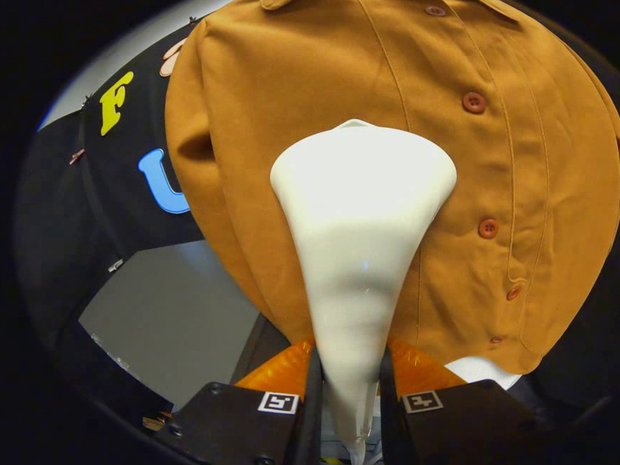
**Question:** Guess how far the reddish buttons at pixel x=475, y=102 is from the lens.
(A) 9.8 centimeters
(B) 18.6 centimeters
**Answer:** (A) 9.8 centimeters

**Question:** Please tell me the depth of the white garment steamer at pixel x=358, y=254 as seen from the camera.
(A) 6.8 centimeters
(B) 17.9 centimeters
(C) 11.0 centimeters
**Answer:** (C) 11.0 centimeters

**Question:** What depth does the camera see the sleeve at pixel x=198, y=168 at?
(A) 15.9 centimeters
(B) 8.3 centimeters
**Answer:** (A) 15.9 centimeters

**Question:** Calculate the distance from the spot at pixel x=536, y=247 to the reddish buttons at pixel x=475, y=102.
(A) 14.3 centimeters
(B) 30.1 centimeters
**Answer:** (A) 14.3 centimeters

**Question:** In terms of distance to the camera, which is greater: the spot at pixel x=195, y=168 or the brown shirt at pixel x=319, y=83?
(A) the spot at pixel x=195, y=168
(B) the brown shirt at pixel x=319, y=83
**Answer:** (A) the spot at pixel x=195, y=168

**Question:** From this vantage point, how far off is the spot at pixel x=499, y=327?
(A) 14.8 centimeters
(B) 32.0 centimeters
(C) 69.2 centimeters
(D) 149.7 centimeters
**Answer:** (A) 14.8 centimeters

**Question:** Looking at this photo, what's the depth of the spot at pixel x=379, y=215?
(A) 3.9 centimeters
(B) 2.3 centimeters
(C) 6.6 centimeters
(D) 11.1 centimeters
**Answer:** (D) 11.1 centimeters

